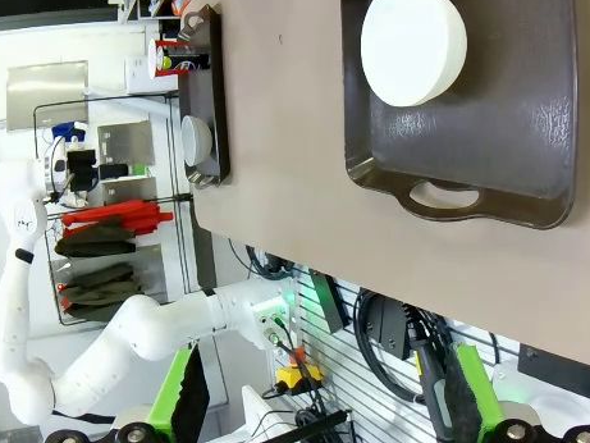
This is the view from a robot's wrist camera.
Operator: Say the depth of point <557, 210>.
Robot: roughly 303 millimetres
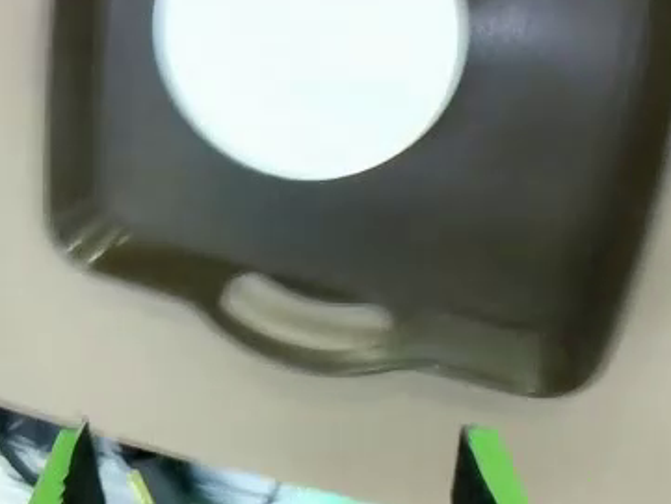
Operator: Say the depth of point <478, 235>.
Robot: roughly 311 millimetres
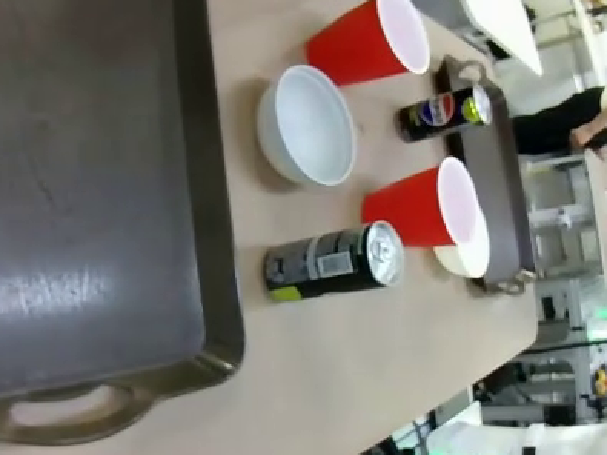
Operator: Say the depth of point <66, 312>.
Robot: roughly 340 millimetres
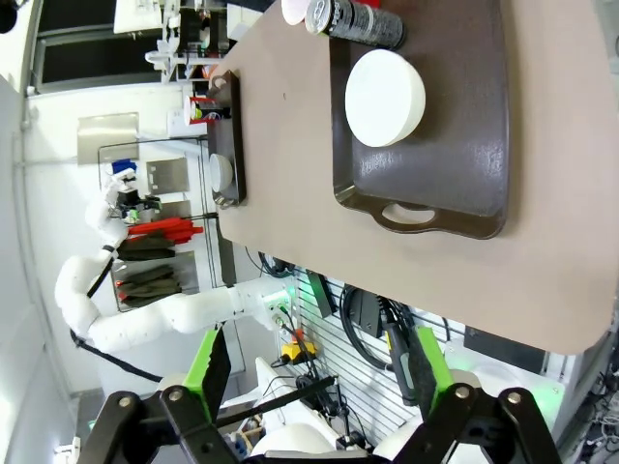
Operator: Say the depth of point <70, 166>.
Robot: roughly 3639 millimetres
